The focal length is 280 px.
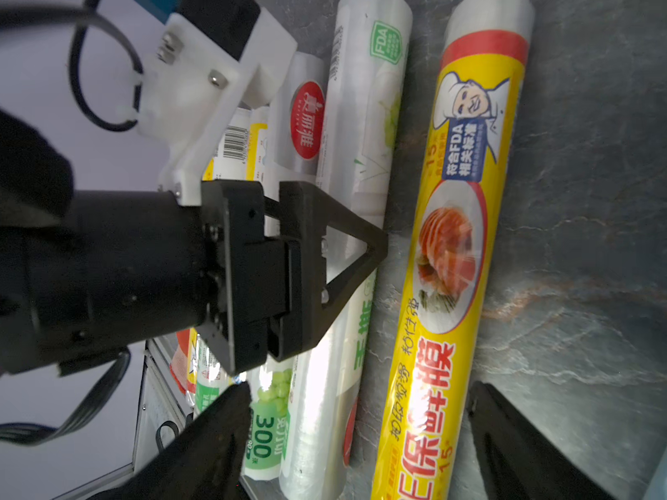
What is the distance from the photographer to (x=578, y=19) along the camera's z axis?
4.80 inches

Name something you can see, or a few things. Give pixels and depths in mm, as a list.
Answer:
- green-printed roll [264, 437]: 221 mm
- green badge [385, 41]: 158 mm

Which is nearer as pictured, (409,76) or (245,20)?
(245,20)

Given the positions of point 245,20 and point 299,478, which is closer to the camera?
point 245,20

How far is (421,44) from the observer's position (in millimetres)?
181

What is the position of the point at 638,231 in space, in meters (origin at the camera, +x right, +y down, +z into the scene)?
(0.129, -0.007, 0.108)

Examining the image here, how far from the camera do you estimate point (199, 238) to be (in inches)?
4.43

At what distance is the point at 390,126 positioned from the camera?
0.162 meters

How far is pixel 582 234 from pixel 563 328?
4.2 cm

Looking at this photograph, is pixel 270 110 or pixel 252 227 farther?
pixel 270 110

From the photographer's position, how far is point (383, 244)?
16.0cm

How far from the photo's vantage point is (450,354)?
0.433ft

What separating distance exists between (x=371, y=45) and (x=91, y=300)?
0.170 metres

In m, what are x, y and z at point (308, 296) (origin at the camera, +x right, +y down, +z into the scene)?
(-0.010, 0.018, 0.117)

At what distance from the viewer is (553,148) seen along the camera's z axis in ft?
0.422

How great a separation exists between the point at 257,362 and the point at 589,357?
0.145 metres

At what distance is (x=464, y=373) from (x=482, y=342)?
2.6cm

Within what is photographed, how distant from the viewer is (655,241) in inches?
4.11
